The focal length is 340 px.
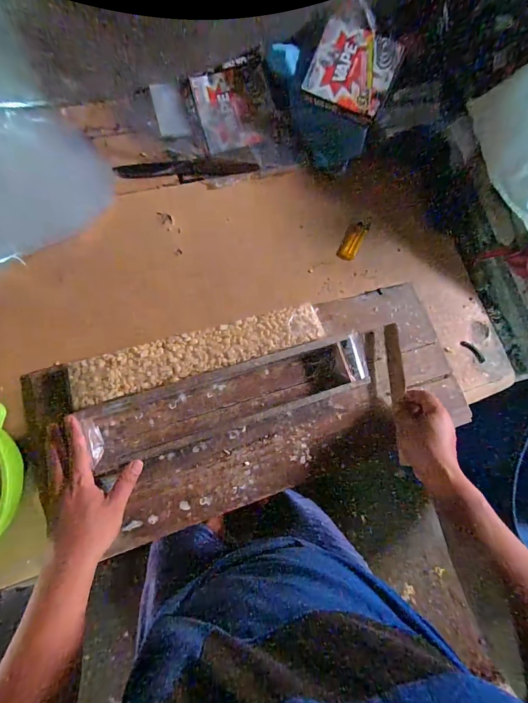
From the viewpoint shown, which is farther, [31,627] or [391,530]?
[391,530]

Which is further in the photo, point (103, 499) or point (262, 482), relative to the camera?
point (262, 482)

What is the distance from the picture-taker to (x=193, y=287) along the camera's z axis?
57.9 cm

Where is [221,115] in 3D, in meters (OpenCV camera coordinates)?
(-0.078, -0.428, 0.610)

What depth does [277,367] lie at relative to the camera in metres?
0.533

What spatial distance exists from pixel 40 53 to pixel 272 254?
49.4cm

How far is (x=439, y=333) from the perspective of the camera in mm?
602

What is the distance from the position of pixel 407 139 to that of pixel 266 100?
26.4 centimetres

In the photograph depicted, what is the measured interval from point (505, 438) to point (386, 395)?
1.435 ft

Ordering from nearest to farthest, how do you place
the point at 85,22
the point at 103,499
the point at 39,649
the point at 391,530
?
the point at 39,649, the point at 103,499, the point at 391,530, the point at 85,22

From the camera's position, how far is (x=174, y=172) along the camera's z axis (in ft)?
1.992

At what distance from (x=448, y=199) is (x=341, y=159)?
0.688ft

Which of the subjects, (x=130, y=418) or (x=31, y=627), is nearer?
(x=31, y=627)

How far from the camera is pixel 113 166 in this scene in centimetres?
58.3

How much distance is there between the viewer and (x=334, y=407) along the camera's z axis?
53.9cm

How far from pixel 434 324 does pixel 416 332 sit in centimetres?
4.5

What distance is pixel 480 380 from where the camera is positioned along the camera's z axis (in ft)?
1.954

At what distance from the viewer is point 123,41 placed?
0.570 m

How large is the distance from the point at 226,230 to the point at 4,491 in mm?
485

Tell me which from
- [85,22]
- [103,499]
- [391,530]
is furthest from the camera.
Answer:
[85,22]

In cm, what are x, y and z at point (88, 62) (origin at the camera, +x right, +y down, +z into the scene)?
(-29.8, -49.2, 57.1)

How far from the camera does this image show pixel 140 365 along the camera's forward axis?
1.547 ft

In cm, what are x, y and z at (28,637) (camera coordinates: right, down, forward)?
(-22.3, 27.1, 31.9)
